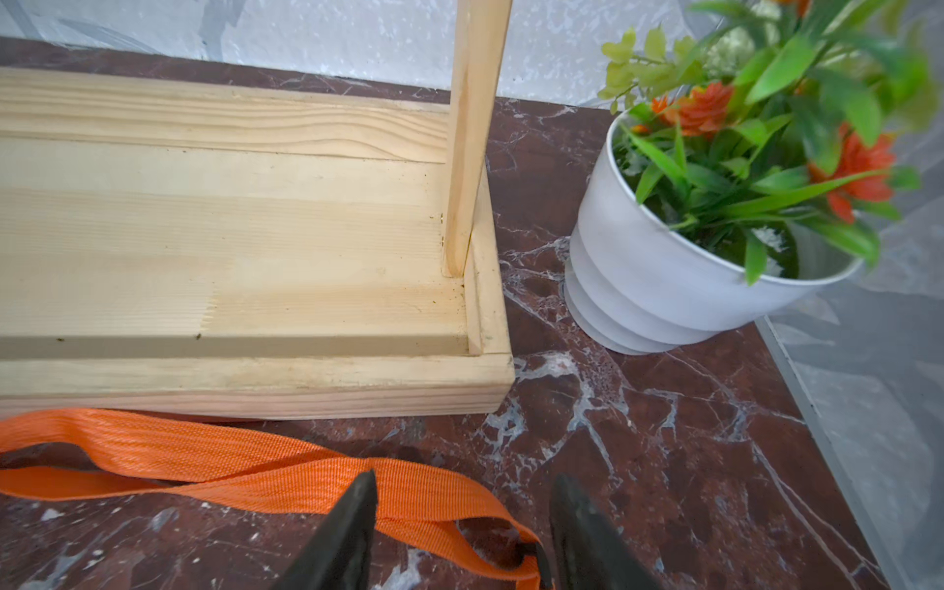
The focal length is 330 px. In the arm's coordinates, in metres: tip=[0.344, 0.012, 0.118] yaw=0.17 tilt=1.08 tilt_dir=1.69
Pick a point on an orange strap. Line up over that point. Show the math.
Orange strap: pixel (229, 465)
Spot straight below the gripper: (446, 512)
Offset right in the picture ≈ -0.111 m
Offset up in the picture ≈ 0.017 m
Picture right, in the arm's axes = (cos(yaw), sin(yaw)) = (cos(0.17), sin(0.17)) = (0.986, 0.169)
Picture up, in the arm's axes = (-sin(yaw), cos(yaw)) = (-0.169, 0.986)
Move = offset right * picture right + offset up * picture up = -0.111 * (0.986, 0.169) + 0.017 * (-0.169, 0.986) = (-0.112, -0.002) m
Goal = tip + move = (0.344, 0.012) + (-0.112, -0.002) = (0.232, 0.010) m
Length of the move = sqrt((-0.112)^2 + (-0.002)^2) = 0.112 m
Already lined up (within 0.02 m)? 0.112 >= 0.02, so no
